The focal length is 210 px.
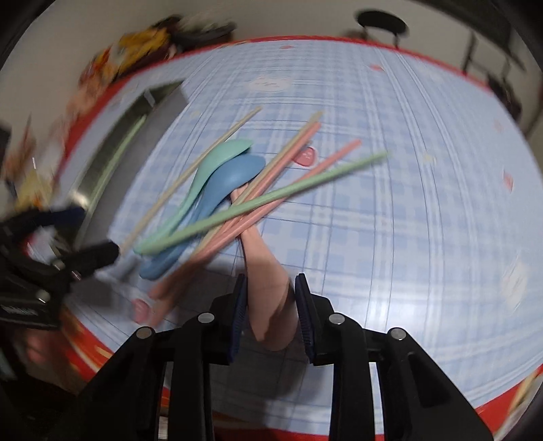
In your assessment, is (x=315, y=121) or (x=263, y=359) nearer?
(x=263, y=359)

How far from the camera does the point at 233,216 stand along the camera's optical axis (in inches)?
6.25

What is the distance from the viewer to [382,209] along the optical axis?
0.499 feet

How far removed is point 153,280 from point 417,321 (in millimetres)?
217

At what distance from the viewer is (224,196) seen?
0.170 m

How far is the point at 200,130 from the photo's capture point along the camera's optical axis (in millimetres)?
226

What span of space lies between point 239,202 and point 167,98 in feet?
0.628

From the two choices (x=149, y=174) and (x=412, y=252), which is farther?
(x=149, y=174)

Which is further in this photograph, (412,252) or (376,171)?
(376,171)

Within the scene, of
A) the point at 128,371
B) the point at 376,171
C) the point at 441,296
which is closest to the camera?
the point at 128,371

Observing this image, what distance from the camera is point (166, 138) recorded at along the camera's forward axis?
234mm

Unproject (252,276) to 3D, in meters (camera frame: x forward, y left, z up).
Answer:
(0.135, 0.012, -0.034)

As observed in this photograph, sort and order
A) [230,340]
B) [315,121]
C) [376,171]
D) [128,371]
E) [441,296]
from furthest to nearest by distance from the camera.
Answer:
[315,121]
[376,171]
[441,296]
[230,340]
[128,371]

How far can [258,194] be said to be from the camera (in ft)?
0.551

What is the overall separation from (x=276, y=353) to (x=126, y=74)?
96.9cm

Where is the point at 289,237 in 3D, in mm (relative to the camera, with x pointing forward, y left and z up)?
(156, -15, -9)

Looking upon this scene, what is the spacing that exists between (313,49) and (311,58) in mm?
51

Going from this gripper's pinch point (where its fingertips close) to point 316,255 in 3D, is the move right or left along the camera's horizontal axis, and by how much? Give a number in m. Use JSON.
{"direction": "right", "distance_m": 0.033}

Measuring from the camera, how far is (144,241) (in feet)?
0.570

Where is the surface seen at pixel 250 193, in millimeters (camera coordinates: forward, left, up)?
(167, 16, 26)

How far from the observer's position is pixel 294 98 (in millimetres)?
222

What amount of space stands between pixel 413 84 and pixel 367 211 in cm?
26.6

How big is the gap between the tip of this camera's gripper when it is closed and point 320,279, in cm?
3.6

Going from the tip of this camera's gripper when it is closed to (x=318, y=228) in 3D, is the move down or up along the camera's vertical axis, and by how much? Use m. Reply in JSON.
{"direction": "up", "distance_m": 0.035}

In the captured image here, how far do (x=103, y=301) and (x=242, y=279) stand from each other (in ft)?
0.585

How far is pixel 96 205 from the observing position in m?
0.164

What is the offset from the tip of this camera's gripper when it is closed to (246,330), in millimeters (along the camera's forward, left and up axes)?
(6, 18, -38)
